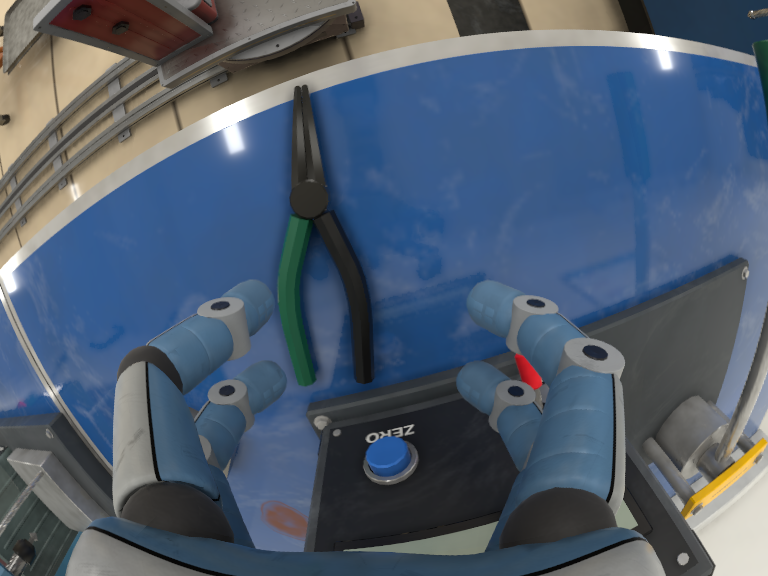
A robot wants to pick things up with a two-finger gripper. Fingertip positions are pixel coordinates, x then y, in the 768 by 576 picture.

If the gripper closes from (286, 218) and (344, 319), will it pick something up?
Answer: No

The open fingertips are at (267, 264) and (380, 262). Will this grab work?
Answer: Yes

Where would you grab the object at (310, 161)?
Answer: [[264, 289], [372, 251]]

